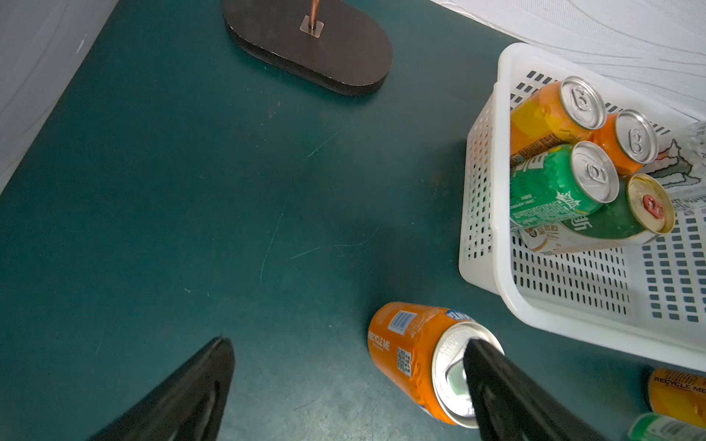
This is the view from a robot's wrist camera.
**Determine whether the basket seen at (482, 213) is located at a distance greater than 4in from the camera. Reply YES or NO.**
YES

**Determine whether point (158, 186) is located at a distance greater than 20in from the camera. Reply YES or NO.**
NO

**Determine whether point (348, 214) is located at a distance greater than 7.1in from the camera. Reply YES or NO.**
YES

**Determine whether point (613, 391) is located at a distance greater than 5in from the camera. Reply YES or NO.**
YES

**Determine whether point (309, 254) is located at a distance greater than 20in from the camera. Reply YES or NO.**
NO

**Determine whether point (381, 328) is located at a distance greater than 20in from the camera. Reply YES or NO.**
NO

